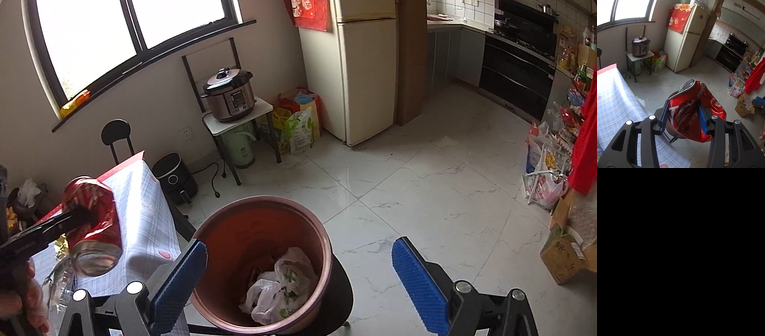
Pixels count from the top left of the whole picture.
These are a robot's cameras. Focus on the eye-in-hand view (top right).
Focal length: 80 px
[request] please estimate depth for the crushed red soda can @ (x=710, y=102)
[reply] 0.12 m
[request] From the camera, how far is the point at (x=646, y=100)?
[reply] 1.05 m
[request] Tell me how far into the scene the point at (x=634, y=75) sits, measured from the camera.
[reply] 1.11 m
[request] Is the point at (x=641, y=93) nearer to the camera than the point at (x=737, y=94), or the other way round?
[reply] The point at (x=641, y=93)
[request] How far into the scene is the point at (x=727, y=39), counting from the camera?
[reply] 2.41 m
